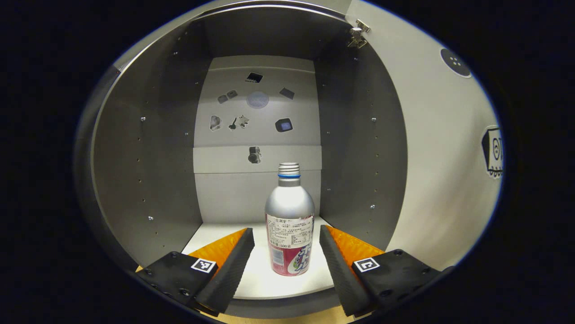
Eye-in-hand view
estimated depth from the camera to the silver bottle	0.15 meters
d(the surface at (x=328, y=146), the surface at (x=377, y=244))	0.29 meters
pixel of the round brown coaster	No round brown coaster visible
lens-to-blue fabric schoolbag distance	No blue fabric schoolbag in this image
